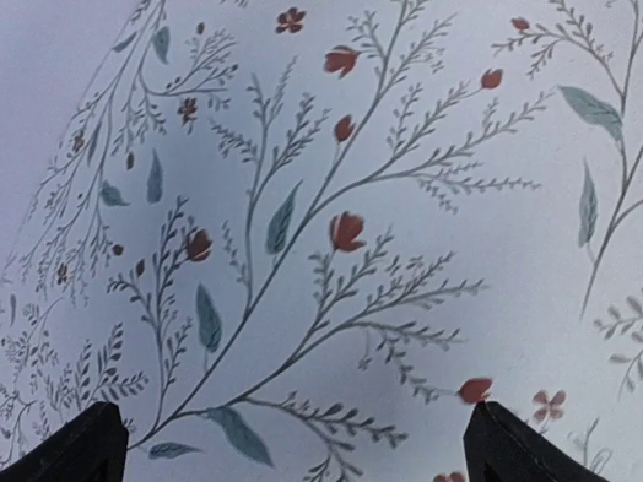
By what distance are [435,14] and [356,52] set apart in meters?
0.038

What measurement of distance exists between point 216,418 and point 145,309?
0.223 ft

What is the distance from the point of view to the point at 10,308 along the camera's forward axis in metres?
0.277

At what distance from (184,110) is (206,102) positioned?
1.6 cm

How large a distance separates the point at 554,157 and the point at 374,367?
9.7 cm

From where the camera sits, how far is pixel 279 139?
176mm

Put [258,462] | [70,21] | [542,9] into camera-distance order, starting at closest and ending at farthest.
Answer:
[542,9], [258,462], [70,21]

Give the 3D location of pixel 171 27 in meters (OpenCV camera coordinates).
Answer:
(-0.092, -0.132, 0.224)

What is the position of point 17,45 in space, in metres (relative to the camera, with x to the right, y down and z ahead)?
(-0.198, -0.126, 0.202)

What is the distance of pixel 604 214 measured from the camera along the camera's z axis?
0.118 metres

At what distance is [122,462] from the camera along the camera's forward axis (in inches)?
3.55

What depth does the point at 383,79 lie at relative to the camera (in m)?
0.158

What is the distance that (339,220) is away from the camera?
0.524ft

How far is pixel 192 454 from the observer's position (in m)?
0.178

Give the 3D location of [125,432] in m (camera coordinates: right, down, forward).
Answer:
(-0.052, 0.053, 0.097)

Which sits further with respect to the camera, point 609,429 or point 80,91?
point 80,91

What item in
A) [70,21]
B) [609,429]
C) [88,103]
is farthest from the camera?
[88,103]

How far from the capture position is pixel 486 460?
0.284 ft

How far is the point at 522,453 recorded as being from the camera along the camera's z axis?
7.2cm

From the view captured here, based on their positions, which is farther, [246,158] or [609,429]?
[246,158]

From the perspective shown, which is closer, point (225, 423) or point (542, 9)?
point (542, 9)

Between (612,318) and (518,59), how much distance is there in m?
0.097

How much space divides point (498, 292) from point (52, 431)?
29.5cm
